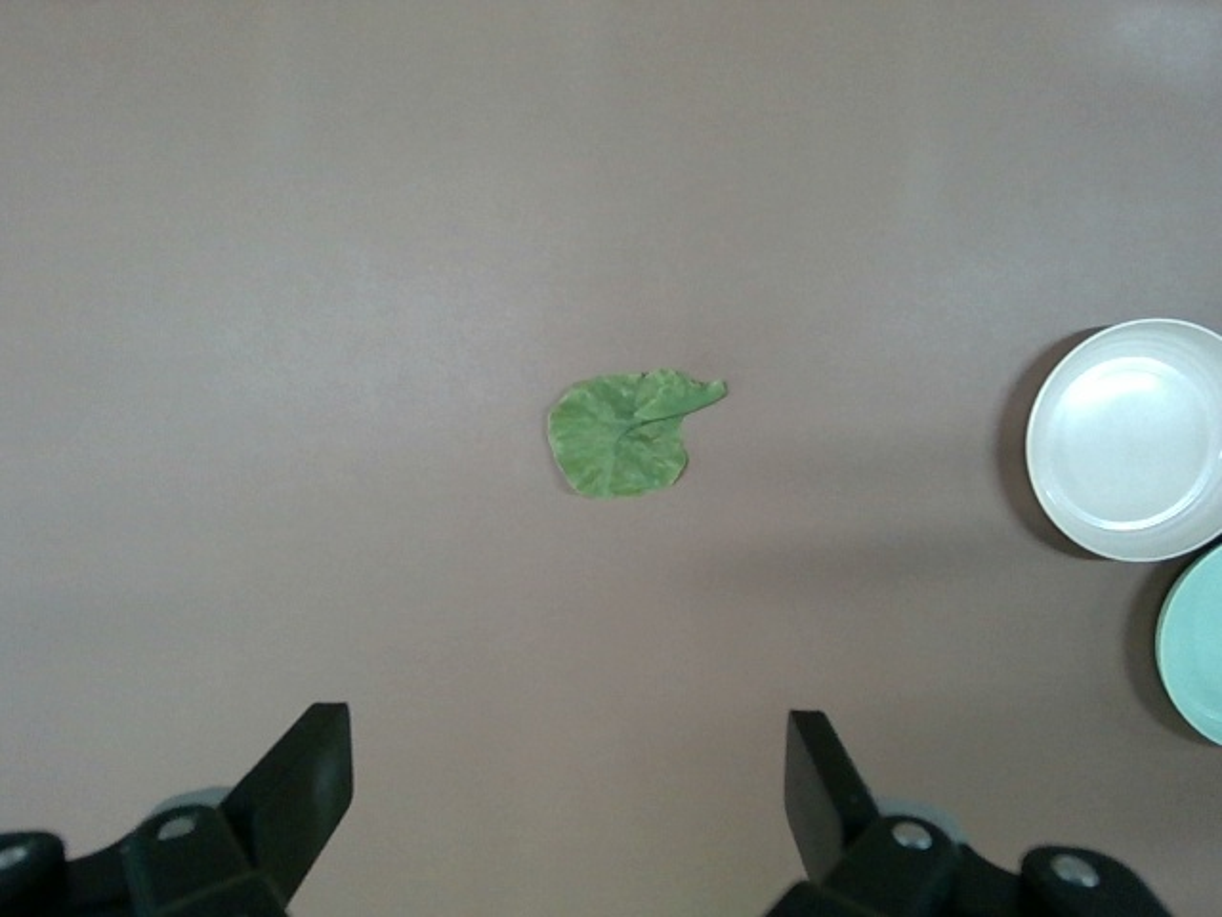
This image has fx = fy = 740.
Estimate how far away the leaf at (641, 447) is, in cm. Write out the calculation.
Actual span: about 9.8 cm
Edge pixels: (633, 376), (646, 492)
Apparent span = sqrt((646 - 633)^2 + (492 - 376)^2) = 117 px
Depth = focal length * actual span / apparent span = 740 * 9.8 / 117 = 62.0 cm
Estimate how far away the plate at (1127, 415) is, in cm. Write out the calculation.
Actual span: about 19.3 cm
Edge pixels: (1124, 323), (1124, 558)
Apparent span = 558 - 323 = 235 px
Depth = focal length * actual span / apparent span = 740 * 19.3 / 235 = 60.8 cm
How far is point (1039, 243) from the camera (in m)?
0.608
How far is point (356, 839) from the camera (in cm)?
66.2
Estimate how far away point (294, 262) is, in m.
0.612
